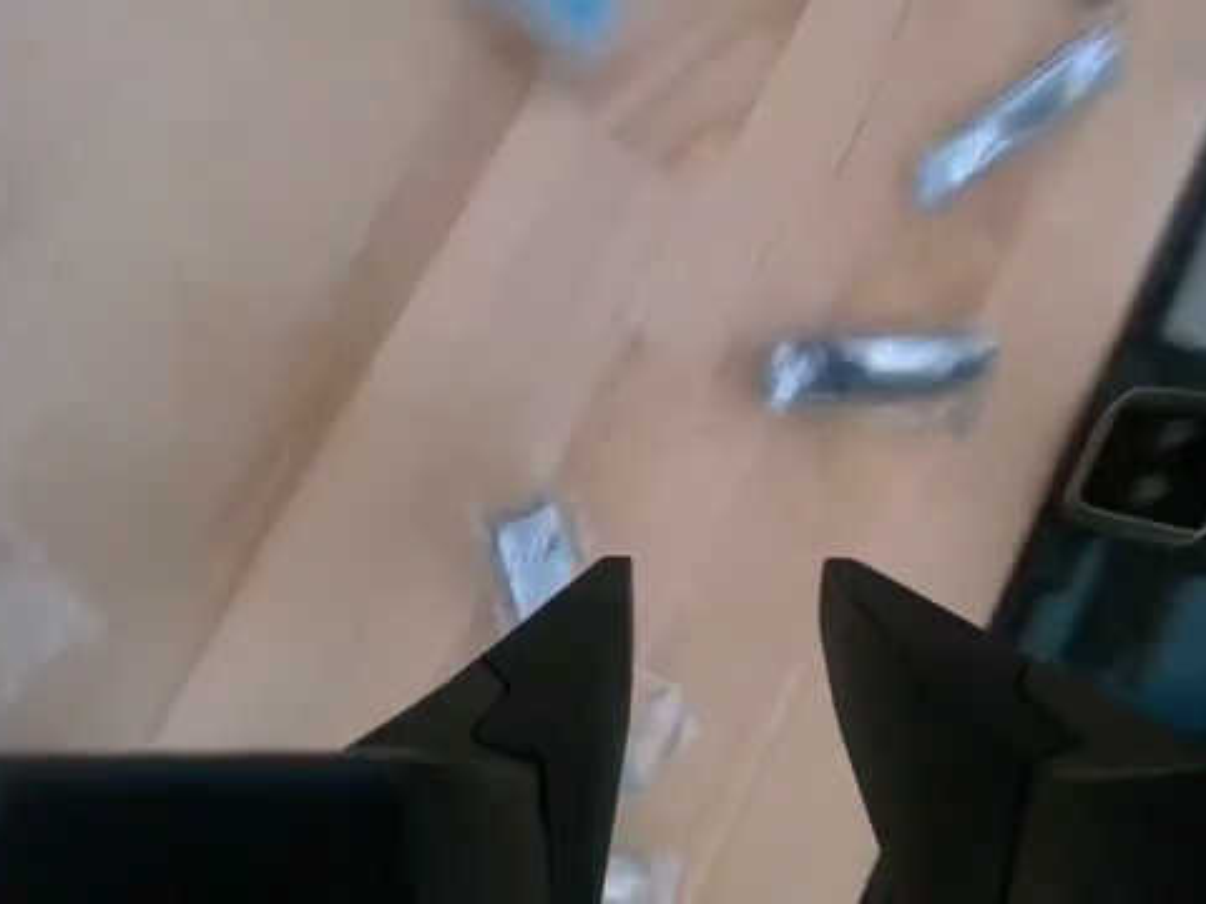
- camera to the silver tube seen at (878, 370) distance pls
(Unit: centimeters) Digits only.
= 21.4
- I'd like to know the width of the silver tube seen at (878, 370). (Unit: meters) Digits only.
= 0.017
